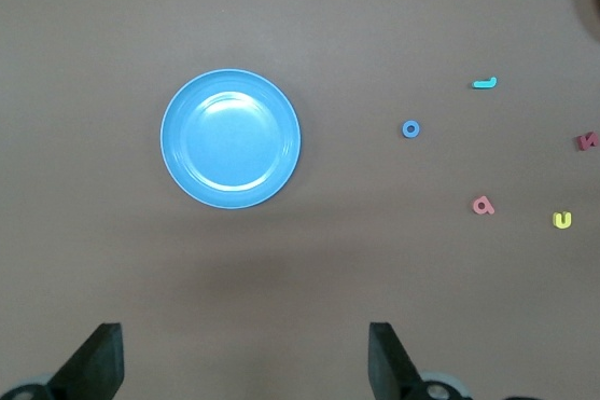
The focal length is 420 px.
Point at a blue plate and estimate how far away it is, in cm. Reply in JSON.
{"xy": [231, 137], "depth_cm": 60.8}
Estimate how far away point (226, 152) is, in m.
0.611
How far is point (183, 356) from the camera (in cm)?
66.3
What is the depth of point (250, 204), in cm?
61.0
